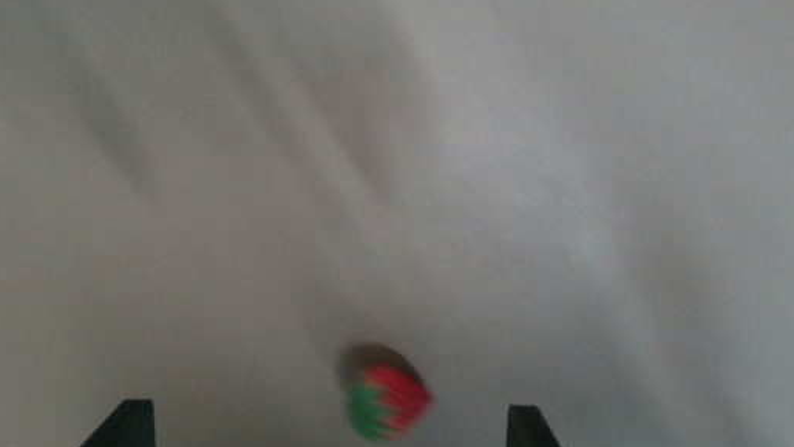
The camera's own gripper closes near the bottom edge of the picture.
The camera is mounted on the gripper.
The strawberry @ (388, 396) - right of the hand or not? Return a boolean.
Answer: True
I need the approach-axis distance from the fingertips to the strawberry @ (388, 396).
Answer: About 94 millimetres.
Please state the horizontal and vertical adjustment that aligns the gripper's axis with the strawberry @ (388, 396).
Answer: Right by 18 millimetres / down by 26 millimetres.
